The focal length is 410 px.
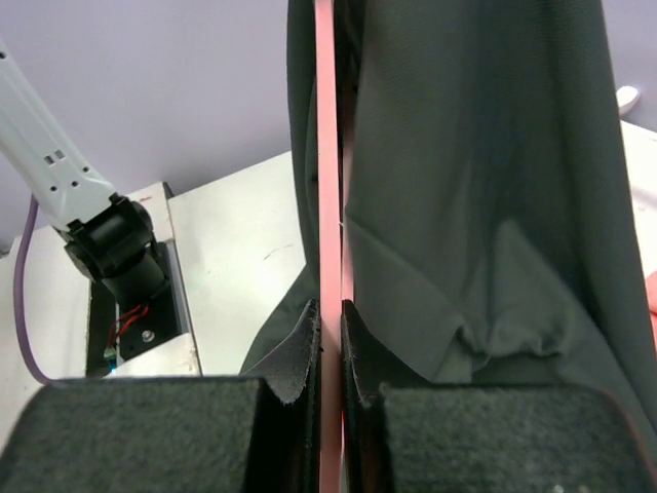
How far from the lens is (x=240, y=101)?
2.386 ft

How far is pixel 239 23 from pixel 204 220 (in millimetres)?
328

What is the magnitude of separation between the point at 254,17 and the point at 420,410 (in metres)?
0.76

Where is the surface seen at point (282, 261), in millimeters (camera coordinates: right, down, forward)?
(-72, 11, 540)

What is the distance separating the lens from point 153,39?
2.039 ft

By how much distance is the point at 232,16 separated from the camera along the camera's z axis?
2.121ft

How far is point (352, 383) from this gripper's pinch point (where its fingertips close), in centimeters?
7.0

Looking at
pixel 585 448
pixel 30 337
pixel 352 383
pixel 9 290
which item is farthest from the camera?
pixel 9 290

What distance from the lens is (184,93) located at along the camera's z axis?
68.4 cm

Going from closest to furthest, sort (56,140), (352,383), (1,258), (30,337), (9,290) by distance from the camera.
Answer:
(352,383)
(56,140)
(30,337)
(9,290)
(1,258)

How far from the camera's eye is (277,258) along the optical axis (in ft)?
1.79

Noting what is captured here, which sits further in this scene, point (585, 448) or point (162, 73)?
point (162, 73)

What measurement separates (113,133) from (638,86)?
850 mm

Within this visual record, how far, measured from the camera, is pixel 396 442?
1.27 inches

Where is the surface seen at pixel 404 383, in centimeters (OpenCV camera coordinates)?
(1.3, 2.5, 7.8)

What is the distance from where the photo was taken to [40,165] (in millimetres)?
373

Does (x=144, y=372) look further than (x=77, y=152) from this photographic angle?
Yes

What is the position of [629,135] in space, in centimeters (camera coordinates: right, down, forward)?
(43.7, -17.6, 59.5)

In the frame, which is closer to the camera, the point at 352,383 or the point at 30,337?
the point at 352,383

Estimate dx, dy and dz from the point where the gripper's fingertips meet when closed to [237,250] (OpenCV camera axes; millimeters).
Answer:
(-140, -22, 427)

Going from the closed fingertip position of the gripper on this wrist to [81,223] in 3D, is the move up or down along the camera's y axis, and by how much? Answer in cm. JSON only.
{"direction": "up", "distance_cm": 4.8}

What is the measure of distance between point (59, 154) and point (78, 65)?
317 millimetres

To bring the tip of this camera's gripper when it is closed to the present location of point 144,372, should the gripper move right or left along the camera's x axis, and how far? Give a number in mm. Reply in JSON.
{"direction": "left", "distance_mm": 211}

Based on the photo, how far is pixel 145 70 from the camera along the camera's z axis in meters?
0.64

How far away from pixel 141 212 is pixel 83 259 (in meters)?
0.08

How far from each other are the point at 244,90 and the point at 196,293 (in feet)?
1.29

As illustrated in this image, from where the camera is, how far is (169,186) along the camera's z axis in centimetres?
76.9
